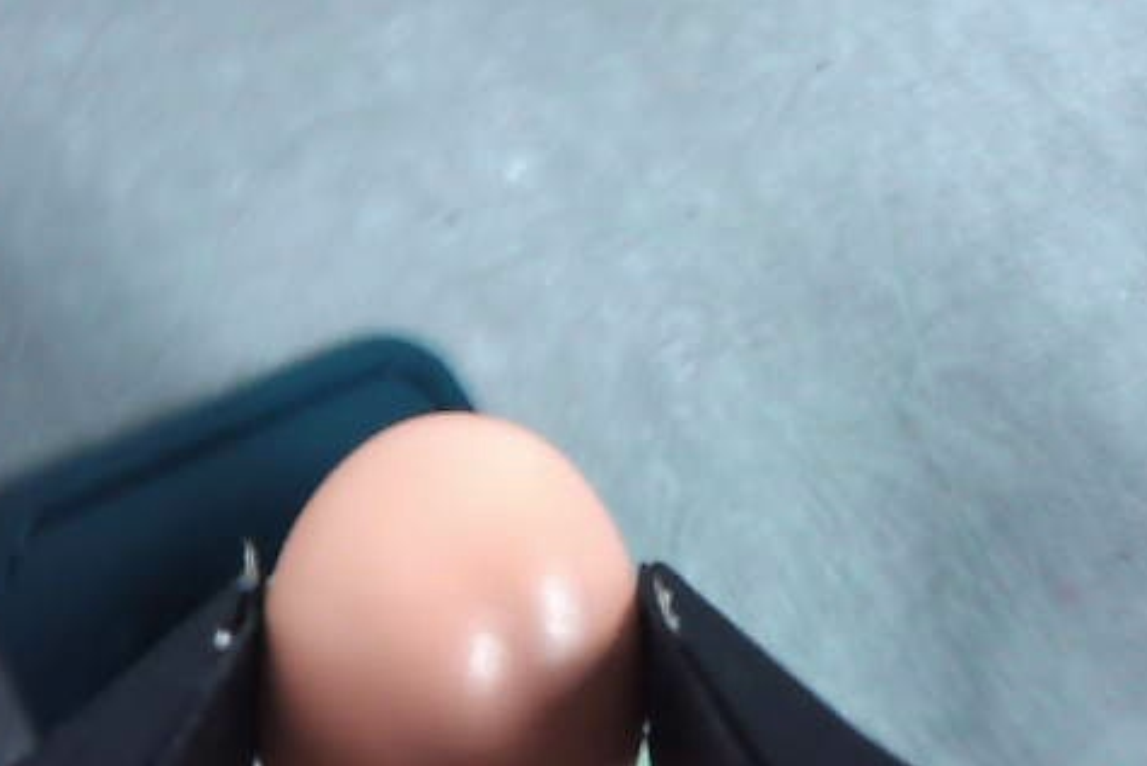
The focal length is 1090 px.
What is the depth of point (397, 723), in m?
0.10
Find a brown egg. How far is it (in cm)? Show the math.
Pixel: (447, 747)
Edges: (269, 668), (638, 668)
Size in the image = 638 - 269 = 369 px
Physical size ~ 3.8 cm
Depth = focal length * physical size / size in the image = 1090 * 3.8 / 369 = 11.2 cm
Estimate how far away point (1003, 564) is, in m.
0.42
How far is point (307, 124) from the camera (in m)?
0.43
